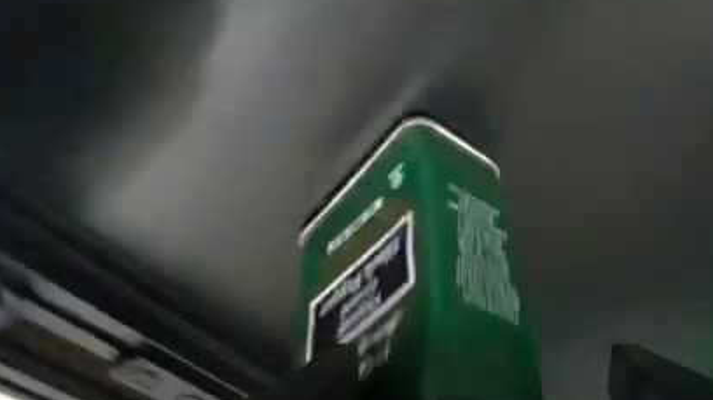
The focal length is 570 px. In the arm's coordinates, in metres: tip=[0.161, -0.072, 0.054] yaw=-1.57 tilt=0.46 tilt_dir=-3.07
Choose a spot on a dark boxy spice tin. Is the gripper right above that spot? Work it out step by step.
Dark boxy spice tin: at (430, 297)
Where the gripper would land: (487, 366)
Error right in the picture ≈ -0.010 m
Error up in the picture ≈ 0.015 m
Picture right, in the arm's axes = (cos(yaw), sin(yaw)) = (cos(-1.57), sin(-1.57)) = (0.001, -1.000)
Picture up, in the arm's axes = (-sin(yaw), cos(yaw)) = (1.000, 0.001)
Move = error right × picture right + error up × picture up = -0.010 × (0.001, -1.000) + 0.015 × (1.000, 0.001) = (0.015, 0.010) m
Target = tip + move = (0.161, -0.072) + (0.015, 0.010) = (0.176, -0.062) m
Distance to move = √(0.015² + 0.010²) = 0.018 m
Lined up (within 0.02 m)? 0.018 < 0.02, so yes
